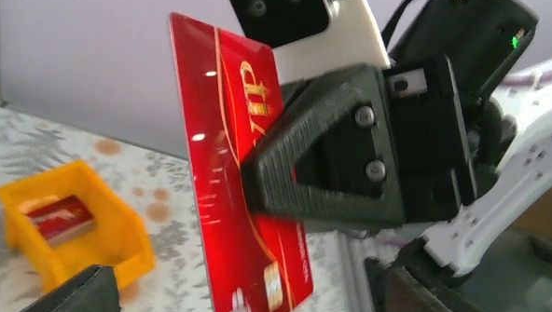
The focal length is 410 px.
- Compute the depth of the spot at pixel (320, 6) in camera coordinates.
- The spot at pixel (320, 6) sits about 17.2cm away.
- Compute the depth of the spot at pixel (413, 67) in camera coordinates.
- The spot at pixel (413, 67) sits about 16.9cm away.
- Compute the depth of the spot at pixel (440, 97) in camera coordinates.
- The spot at pixel (440, 97) sits about 16.5cm away.
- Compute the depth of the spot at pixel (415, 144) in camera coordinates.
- The spot at pixel (415, 144) sits about 16.9cm away.
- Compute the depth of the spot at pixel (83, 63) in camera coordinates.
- The spot at pixel (83, 63) sits about 71.5cm away.
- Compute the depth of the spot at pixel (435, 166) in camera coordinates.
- The spot at pixel (435, 166) sits about 16.6cm away.
